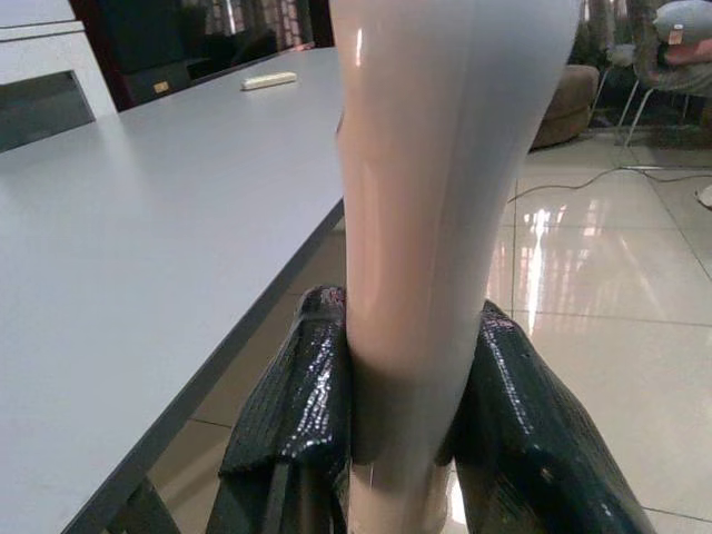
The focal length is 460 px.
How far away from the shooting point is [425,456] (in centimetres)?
7.2

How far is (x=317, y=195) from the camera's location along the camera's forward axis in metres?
0.387

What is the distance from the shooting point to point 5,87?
0.757 metres

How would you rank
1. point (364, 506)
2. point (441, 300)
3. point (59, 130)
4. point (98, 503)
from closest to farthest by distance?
point (441, 300) → point (364, 506) → point (98, 503) → point (59, 130)

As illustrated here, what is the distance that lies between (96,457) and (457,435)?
0.173m

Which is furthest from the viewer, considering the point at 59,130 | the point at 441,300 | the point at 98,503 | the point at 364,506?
the point at 59,130

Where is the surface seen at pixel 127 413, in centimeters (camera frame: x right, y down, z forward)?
(-10.4, 6.5, 20.0)

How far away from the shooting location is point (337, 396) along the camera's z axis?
6.1 cm

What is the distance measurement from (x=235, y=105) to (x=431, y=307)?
850 mm

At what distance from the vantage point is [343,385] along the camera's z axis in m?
0.063

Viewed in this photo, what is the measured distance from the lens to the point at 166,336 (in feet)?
0.800

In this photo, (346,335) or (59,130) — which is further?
(59,130)

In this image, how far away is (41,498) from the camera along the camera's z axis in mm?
164

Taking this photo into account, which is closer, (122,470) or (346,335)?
(346,335)

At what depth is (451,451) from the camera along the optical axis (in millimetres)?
71

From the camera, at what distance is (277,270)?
0.289m

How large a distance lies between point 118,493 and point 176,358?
0.065 meters

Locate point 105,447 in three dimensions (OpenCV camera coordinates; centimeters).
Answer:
(-10.6, 7.5, 18.5)

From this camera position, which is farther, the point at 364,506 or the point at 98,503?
the point at 98,503

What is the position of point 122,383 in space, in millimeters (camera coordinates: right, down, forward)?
(-115, 56, 216)

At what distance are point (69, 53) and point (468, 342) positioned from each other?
1.044 m

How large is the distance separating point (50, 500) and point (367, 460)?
0.154 m

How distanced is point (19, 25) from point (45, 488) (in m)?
0.903
